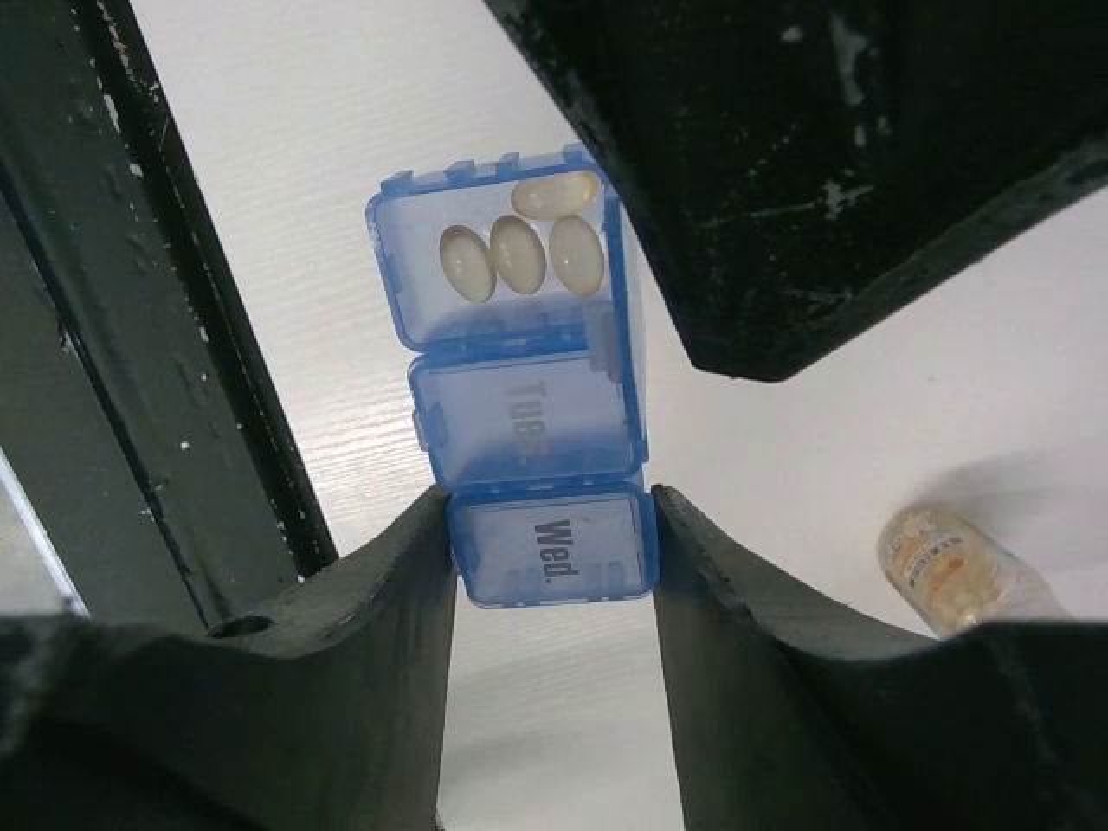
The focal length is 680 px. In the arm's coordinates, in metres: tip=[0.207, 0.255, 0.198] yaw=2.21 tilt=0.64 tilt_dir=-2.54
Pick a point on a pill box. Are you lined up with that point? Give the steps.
Pill box: pixel (566, 544)
Spot straight below the gripper: (556, 496)
Error right in the picture ≈ 0.002 m
Error up in the picture ≈ -0.001 m
Picture right, in the arm's axes = (cos(yaw), sin(yaw)) = (cos(2.21), sin(2.21)) = (-0.597, 0.803)
Picture up, in the arm's axes = (-sin(yaw), cos(yaw)) = (-0.803, -0.597)
Move = error right × picture right + error up × picture up = 0.002 × (-0.597, 0.803) + (-0.001) × (-0.803, -0.597) = (0.000, 0.002) m
Goal = tip + move = (0.207, 0.255) + (0.000, 0.002) = (0.207, 0.257) m
Length of the move = √(0.000² + 0.002²) = 0.002 m
Lined up (within 0.02 m)? 0.002 < 0.02, so yes
